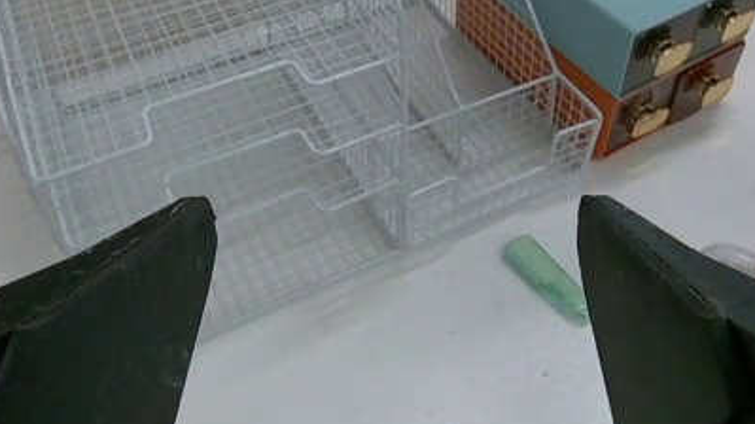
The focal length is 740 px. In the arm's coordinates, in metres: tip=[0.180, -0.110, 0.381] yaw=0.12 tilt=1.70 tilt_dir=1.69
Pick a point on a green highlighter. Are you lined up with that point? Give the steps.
Green highlighter: at (525, 256)
Spot straight below the gripper: below the image
Gap right in the image ≈ 0.088 m
Gap up in the image ≈ 0.256 m
Image right, in the arm's axes = (cos(yaw), sin(yaw)) = (cos(0.12), sin(0.12)) = (0.993, 0.120)
Image up, in the arm's axes = (-sin(yaw), cos(yaw)) = (-0.120, 0.993)
Move = gap right × image right + gap up × image up = 0.088 × (0.993, 0.120) + 0.256 × (-0.120, 0.993) = (0.057, 0.265) m
Goal = tip + move = (0.180, -0.110) + (0.057, 0.265) = (0.237, 0.155) m
Distance to move = √(0.057² + 0.265²) = 0.271 m
Lined up (within 0.02 m)? 0.271 ≥ 0.02, so no
